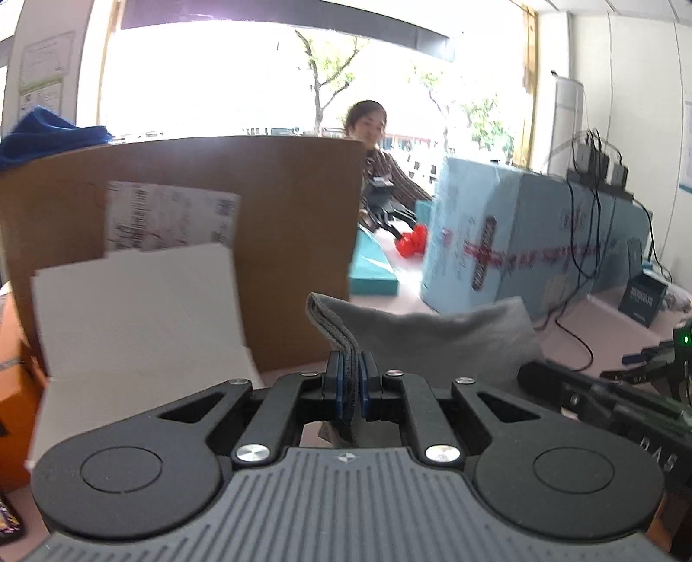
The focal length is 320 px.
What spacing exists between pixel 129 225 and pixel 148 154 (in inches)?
2.71

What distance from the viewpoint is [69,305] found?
21.2 cm

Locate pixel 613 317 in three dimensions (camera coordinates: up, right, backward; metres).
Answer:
(-0.089, 0.673, -0.613)

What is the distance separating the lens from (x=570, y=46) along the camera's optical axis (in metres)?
1.767

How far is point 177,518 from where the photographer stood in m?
0.038

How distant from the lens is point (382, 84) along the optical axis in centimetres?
343.4

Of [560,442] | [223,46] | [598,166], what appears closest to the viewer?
[560,442]

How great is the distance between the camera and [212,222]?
289 mm

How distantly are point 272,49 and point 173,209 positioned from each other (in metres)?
3.584

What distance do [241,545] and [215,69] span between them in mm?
3675

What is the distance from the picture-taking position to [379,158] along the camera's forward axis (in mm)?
1365

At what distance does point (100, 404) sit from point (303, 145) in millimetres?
329

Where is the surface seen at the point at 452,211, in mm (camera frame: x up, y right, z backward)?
(117, 174, -509)

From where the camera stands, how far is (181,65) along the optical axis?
95.12 inches

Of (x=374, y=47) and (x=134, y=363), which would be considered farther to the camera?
(x=374, y=47)

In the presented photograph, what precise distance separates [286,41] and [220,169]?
3636 mm

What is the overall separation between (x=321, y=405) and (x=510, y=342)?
13.2 centimetres

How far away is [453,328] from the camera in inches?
7.04

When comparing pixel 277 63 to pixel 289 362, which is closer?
pixel 289 362

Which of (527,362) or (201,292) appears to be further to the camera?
(201,292)

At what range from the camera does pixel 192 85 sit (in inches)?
102.04

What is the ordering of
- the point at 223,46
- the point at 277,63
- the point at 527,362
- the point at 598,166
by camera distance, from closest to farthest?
the point at 527,362, the point at 598,166, the point at 223,46, the point at 277,63

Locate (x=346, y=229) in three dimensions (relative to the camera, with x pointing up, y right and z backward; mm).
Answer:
(59, -1, -357)
